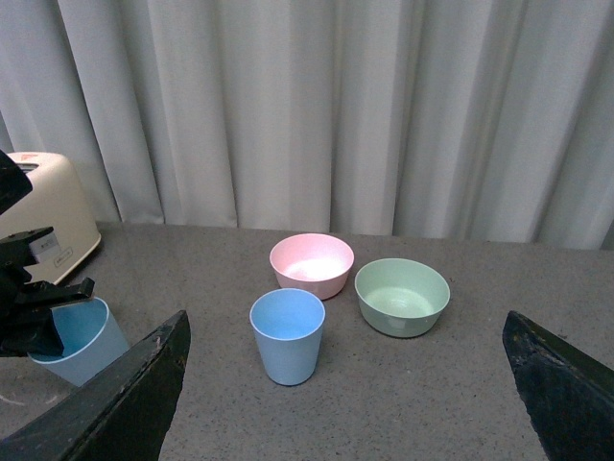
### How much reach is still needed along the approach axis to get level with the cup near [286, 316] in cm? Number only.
25.4

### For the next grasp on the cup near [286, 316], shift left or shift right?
left

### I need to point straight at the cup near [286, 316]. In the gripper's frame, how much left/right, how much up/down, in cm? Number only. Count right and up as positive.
-3.3, -22.8

